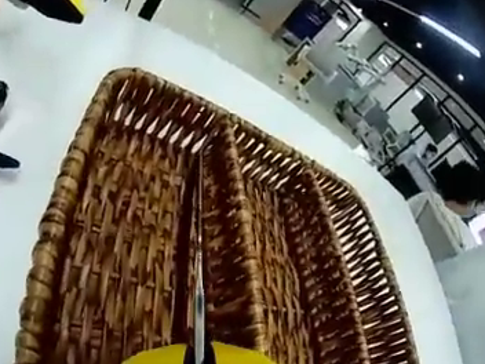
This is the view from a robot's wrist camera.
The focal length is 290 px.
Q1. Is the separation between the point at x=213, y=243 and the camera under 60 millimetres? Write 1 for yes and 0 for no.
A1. 0

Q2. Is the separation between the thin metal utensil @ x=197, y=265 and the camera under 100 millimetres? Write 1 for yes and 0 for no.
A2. 0

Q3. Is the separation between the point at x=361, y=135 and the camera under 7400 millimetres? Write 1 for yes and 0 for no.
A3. 1

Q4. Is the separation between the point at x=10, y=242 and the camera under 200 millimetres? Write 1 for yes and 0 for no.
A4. 1

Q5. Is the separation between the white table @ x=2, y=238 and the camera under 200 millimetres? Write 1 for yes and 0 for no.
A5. 1

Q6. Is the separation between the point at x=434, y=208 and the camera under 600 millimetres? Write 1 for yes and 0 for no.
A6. 0

